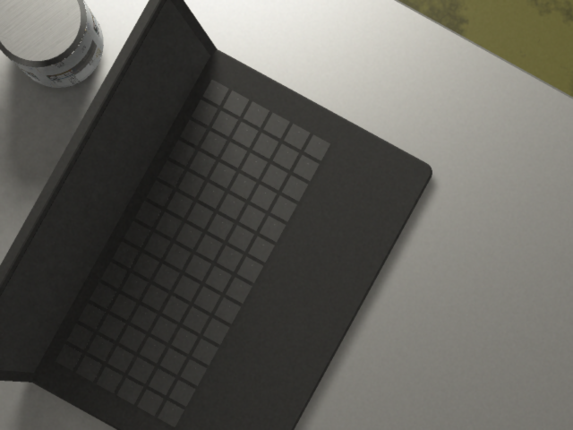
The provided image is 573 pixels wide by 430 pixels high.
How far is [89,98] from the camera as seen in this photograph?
1200 millimetres

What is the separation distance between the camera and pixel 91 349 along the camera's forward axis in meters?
1.173

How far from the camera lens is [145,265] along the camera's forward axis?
1177mm

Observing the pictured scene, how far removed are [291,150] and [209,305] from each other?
0.143 meters

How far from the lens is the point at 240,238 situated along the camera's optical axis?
1179mm

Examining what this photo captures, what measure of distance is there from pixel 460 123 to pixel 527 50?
2.917ft

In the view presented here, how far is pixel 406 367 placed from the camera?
1.185 m

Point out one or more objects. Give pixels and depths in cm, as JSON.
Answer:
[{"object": "laptop", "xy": [199, 242], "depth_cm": 118.0}]

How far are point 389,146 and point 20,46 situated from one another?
30.9 cm

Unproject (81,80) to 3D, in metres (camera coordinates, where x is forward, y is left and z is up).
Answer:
(1.190, 0.169, 0.111)

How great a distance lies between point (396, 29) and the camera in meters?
1.203

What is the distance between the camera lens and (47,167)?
47.07 inches

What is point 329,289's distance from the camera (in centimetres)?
117.7

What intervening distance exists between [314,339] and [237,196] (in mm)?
132

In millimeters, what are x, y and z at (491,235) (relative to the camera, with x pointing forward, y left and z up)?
(1192, -169, -17)
